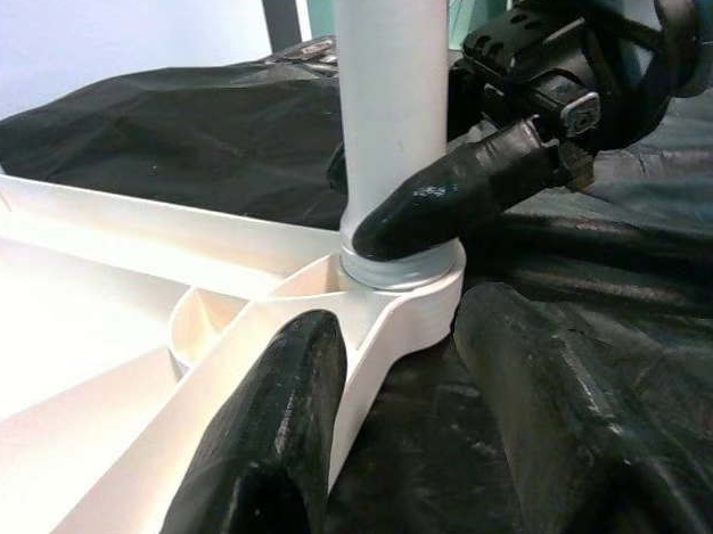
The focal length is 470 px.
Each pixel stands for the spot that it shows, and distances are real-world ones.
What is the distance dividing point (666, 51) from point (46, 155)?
393 millimetres

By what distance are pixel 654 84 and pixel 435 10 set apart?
7.9 cm

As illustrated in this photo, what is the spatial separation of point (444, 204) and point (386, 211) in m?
0.02

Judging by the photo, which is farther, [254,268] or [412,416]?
[254,268]

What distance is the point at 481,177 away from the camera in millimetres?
143

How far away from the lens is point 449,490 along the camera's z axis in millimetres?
123

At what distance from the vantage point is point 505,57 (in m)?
0.15

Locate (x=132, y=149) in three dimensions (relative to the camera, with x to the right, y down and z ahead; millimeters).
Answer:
(-168, -88, 337)

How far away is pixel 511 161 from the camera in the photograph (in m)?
0.14

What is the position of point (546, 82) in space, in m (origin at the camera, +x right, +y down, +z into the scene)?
(0.061, -0.060, 0.144)

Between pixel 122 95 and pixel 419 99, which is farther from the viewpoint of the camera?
pixel 122 95

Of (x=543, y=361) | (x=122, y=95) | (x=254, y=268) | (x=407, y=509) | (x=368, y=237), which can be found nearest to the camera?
(x=543, y=361)

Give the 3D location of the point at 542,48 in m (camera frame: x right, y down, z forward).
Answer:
(0.061, -0.072, 0.146)

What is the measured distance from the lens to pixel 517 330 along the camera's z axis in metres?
0.07

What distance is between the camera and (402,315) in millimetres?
157

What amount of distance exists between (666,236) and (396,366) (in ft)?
0.41

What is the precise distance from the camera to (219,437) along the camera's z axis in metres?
0.06

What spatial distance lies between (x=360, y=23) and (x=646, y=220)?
153 mm

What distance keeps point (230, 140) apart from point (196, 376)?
23.7 cm

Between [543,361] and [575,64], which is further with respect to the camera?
[575,64]

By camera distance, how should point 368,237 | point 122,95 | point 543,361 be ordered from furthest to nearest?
1. point 122,95
2. point 368,237
3. point 543,361

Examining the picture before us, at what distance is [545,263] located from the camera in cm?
19.0

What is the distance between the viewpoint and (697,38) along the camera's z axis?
0.462 ft
